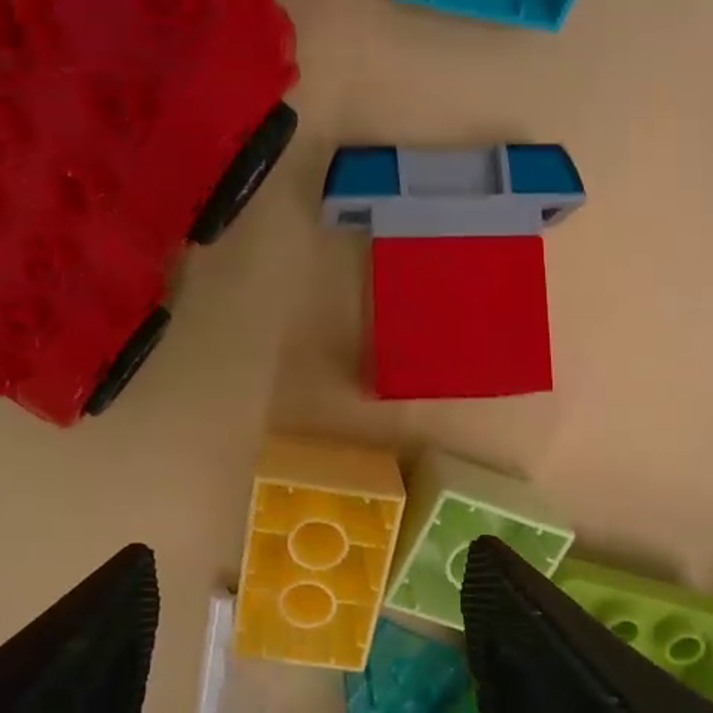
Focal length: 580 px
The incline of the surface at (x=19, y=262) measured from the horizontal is 7 deg.
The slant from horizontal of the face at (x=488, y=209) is 27 deg.
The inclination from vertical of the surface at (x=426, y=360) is 72 deg.
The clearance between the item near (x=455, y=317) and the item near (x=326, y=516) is 1.0in.
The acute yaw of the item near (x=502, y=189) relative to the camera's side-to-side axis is 1 deg.
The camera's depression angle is 72 deg.
